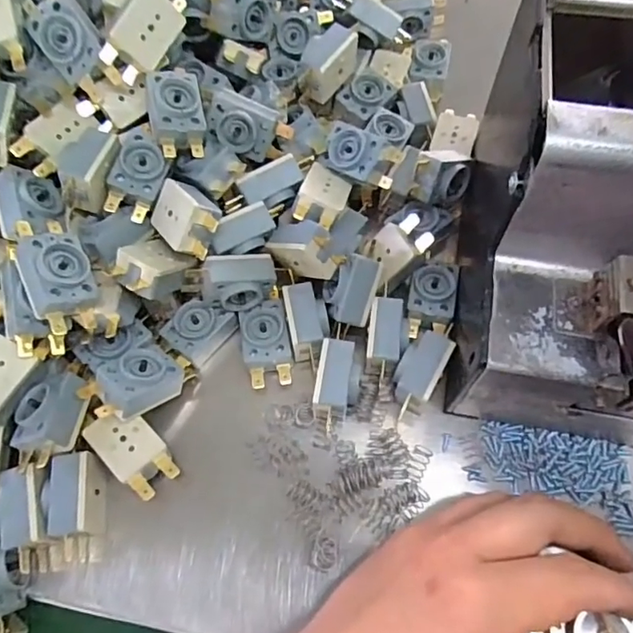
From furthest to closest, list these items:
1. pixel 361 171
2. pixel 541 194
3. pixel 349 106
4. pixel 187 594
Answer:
pixel 349 106, pixel 361 171, pixel 187 594, pixel 541 194

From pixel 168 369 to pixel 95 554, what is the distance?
9.7cm

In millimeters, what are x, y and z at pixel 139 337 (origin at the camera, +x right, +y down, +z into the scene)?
(-99, 12, 295)

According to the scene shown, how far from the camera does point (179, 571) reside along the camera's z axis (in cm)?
25.8

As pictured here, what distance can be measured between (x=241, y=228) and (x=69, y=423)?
13.2cm

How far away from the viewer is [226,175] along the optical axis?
29.2 centimetres

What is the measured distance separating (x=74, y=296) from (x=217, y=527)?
13.5cm

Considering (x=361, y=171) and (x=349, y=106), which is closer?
(x=361, y=171)

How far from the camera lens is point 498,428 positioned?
0.28 meters

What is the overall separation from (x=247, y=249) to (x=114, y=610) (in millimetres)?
191

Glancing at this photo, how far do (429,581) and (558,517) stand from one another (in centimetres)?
6.2

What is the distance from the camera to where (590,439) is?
27.5cm

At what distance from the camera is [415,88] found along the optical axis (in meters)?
0.36

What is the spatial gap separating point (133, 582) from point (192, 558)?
2.9cm

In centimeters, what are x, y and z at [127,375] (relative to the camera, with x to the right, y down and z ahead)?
(-9.4, 2.9, 26.1)

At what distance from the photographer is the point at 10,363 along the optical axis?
0.26m

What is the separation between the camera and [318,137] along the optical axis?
31.0 centimetres

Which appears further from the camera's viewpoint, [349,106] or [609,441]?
[349,106]

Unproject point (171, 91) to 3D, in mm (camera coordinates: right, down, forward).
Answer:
(-77, -120, 280)

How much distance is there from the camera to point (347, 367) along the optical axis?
0.27 metres

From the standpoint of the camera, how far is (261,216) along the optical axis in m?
0.29

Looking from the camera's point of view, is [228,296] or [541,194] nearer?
[541,194]

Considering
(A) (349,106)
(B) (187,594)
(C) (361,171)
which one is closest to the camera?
(B) (187,594)
